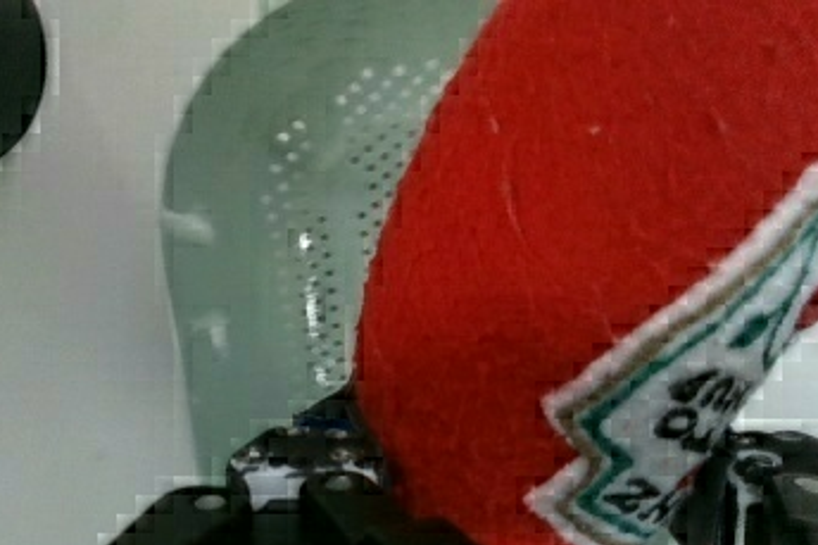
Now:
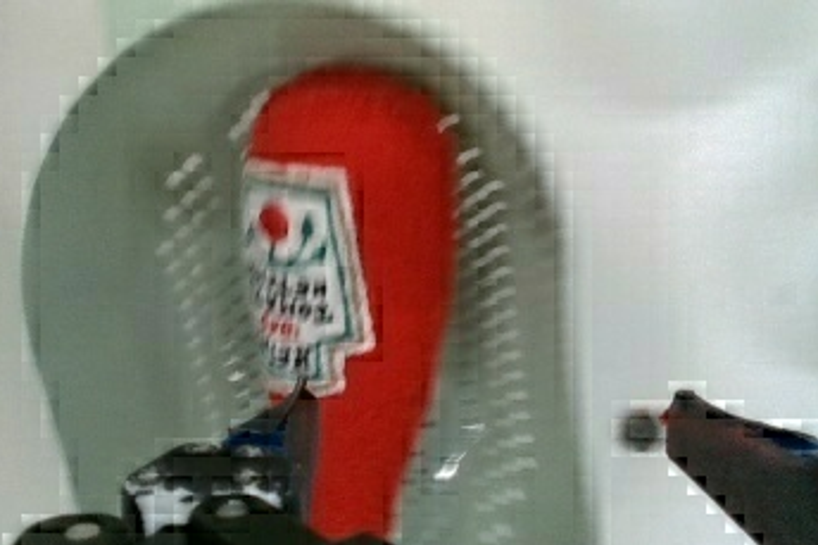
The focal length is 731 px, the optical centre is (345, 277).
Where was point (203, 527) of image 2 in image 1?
on the gripper
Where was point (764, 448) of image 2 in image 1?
on the gripper
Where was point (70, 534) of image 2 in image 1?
on the gripper
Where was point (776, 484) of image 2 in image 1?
on the gripper
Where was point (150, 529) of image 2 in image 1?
on the gripper
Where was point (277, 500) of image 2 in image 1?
on the gripper
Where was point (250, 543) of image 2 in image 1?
on the gripper
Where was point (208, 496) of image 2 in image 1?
on the gripper
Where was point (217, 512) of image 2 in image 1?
on the gripper
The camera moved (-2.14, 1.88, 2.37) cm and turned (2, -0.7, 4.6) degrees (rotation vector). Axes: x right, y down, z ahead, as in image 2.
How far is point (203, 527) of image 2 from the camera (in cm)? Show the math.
Match in image 1: it moves with the camera, so can't triangulate
Depth ≈ 9.9 cm
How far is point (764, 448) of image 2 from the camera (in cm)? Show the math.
Match in image 1: it moves with the camera, so can't triangulate
Depth ≈ 13.3 cm
